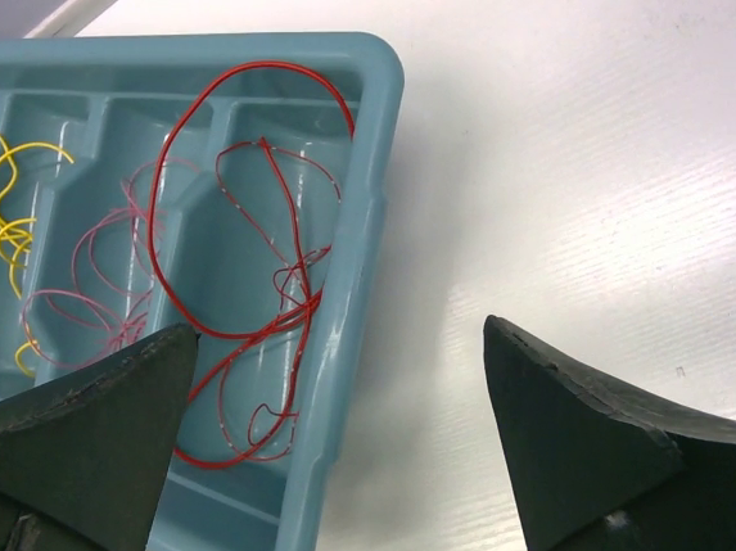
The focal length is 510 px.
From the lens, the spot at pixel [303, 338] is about 353 millimetres away.
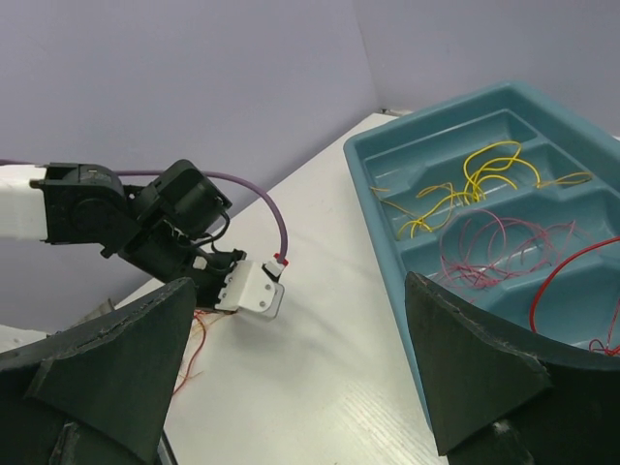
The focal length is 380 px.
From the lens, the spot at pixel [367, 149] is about 653 millimetres away.
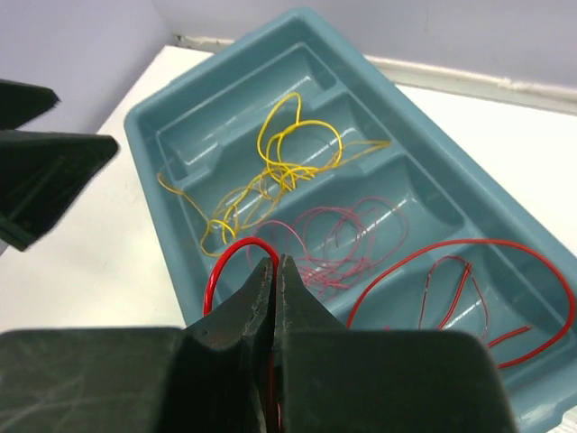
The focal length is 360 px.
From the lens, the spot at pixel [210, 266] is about 386 millimetres away.
